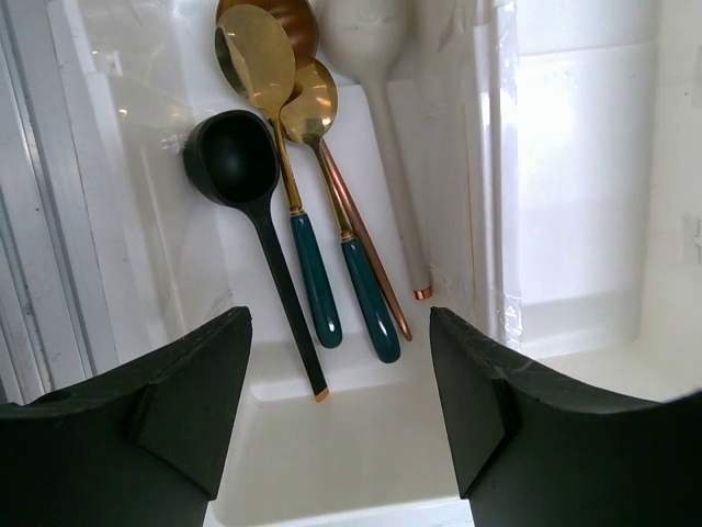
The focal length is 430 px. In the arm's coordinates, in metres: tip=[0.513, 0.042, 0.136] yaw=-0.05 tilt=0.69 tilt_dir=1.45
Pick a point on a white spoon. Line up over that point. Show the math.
White spoon: at (362, 32)
Where the gripper would land: (333, 261)
Gap right in the picture ≈ 0.016 m
Gap up in the picture ≈ 0.117 m
Picture right, in the arm's axes = (cos(yaw), sin(yaw)) = (cos(-0.05), sin(-0.05)) = (0.999, -0.050)
Picture up, in the arm's axes = (-sin(yaw), cos(yaw)) = (0.050, 0.999)
Move = gap right × picture right + gap up × picture up = 0.016 × (0.999, -0.050) + 0.117 × (0.050, 0.999) = (0.022, 0.116) m
Target = tip + move = (0.513, 0.042) + (0.022, 0.116) = (0.535, 0.158) m
Length of the move = √(0.022² + 0.116²) = 0.118 m
Lined up before moving (within 0.02 m)? 0.118 ≥ 0.02, so no
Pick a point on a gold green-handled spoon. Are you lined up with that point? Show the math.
Gold green-handled spoon: at (308, 115)
Where the gripper would land: (333, 261)
Gap right in the picture ≈ -0.011 m
Gap up in the picture ≈ 0.080 m
Picture right, in the arm's axes = (cos(yaw), sin(yaw)) = (cos(-0.05), sin(-0.05)) = (0.999, -0.050)
Picture up, in the arm's axes = (-sin(yaw), cos(yaw)) = (0.050, 0.999)
Move = gap right × picture right + gap up × picture up = -0.011 × (0.999, -0.050) + 0.080 × (0.050, 0.999) = (-0.007, 0.080) m
Target = tip + move = (0.513, 0.042) + (-0.007, 0.080) = (0.506, 0.122) m
Length of the move = √((-0.007)² + 0.080²) = 0.080 m
Lined up (within 0.02 m)? 0.080 ≥ 0.02, so no
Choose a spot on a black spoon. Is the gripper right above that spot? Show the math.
Black spoon: at (230, 156)
Where the gripper would land: (333, 261)
Gap right in the picture ≈ -0.050 m
Gap up in the picture ≈ 0.059 m
Picture right, in the arm's axes = (cos(yaw), sin(yaw)) = (cos(-0.05), sin(-0.05)) = (0.999, -0.050)
Picture up, in the arm's axes = (-sin(yaw), cos(yaw)) = (0.050, 0.999)
Move = gap right × picture right + gap up × picture up = -0.050 × (0.999, -0.050) + 0.059 × (0.050, 0.999) = (-0.047, 0.061) m
Target = tip + move = (0.513, 0.042) + (-0.047, 0.061) = (0.466, 0.103) m
Length of the move = √((-0.047)² + 0.061²) = 0.077 m
Lined up (within 0.02 m)? 0.077 ≥ 0.02, so no
